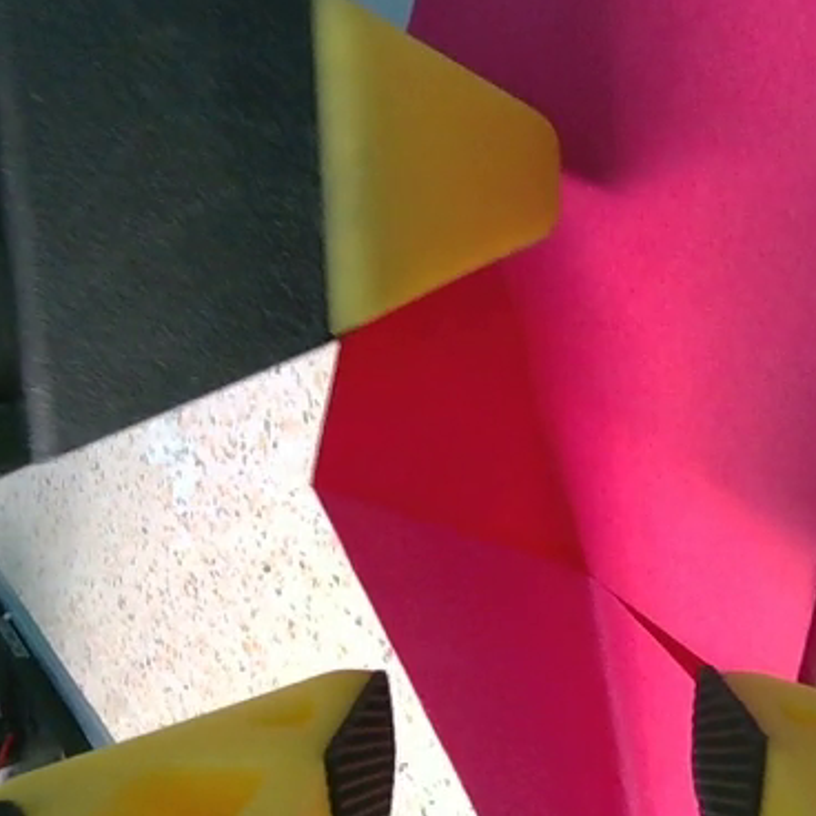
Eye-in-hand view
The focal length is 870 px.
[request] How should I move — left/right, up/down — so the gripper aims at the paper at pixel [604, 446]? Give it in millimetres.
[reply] right 10 millimetres; up 1 millimetre
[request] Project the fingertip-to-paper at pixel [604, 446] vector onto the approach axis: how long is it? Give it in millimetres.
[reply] 55 millimetres
